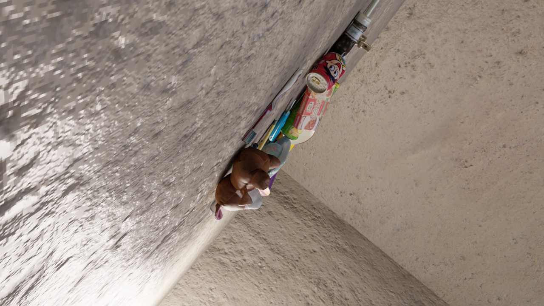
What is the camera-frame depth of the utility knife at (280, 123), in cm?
110.3
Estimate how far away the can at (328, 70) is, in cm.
94.6
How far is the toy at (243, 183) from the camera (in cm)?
91.4
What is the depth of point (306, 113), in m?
1.136
